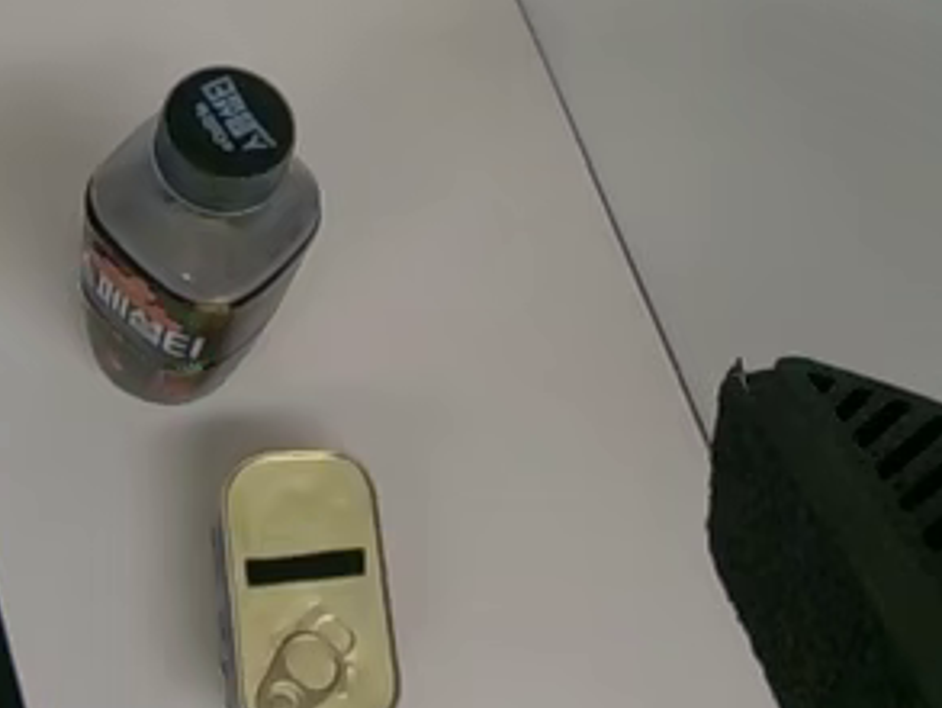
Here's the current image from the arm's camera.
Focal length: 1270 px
Is the black cap at (223, 133) wider than 1 inch in width? Write 1 for yes and 0 for no. -> 1
where is the black cap at (223, 133) relative to the bottle at (200, 207) in camera left/right, up/down, forward/back terms? -> Right: 0.3 inches, up: 0.8 inches, back: 0.3 inches.
